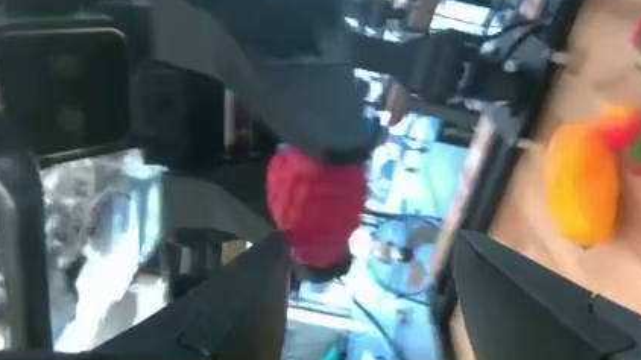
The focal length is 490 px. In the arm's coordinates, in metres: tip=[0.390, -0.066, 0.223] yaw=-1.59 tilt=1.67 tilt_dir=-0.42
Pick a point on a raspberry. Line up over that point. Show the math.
Raspberry: pixel (315, 199)
Spot straight below the gripper: (381, 253)
Offset right in the image ≈ 0.008 m, after correcting for the viewing angle (in raw pixels, the point is left of the landing spot)
Offset up in the image ≈ -0.009 m, after correcting for the viewing angle (in raw pixels, the point is above the landing spot)
Image right, in the arm's axes = (cos(yaw), sin(yaw)) = (cos(-1.59), sin(-1.59)) = (-0.019, -1.000)
Image up, in the arm's axes = (-sin(yaw), cos(yaw)) = (1.000, -0.019)
Move = offset right × image right + offset up × image up = 0.008 × (-0.019, -1.000) + (-0.009) × (1.000, -0.019) = (-0.009, -0.008) m
Target = tip + move = (0.390, -0.066) + (-0.009, -0.008) = (0.381, -0.074) m
Distance to move = √((-0.009)² + (-0.008)²) = 0.012 m
Lined up already (within 0.02 m)? 0.012 < 0.02, so yes
